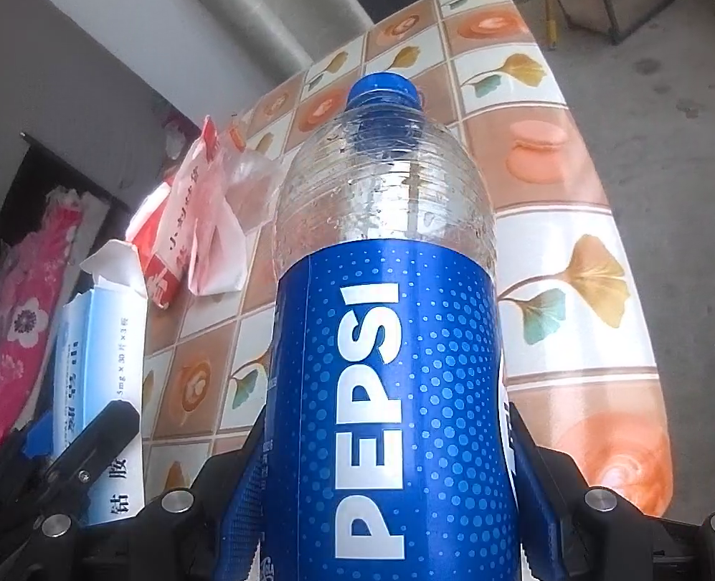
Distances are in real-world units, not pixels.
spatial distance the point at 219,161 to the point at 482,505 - 0.348 meters
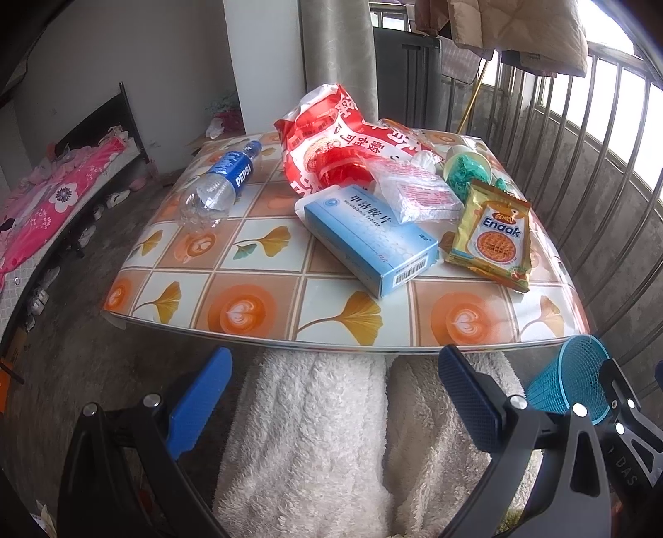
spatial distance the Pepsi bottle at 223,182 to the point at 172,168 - 1.888 meters
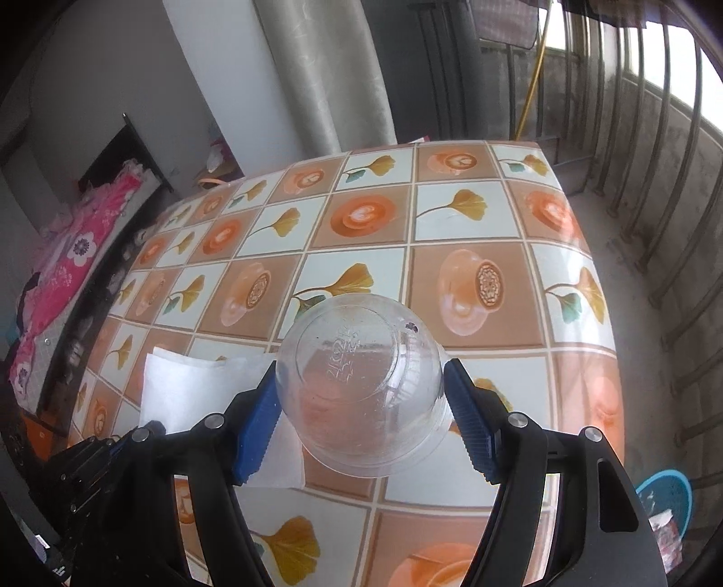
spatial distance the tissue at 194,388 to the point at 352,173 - 0.292 meters
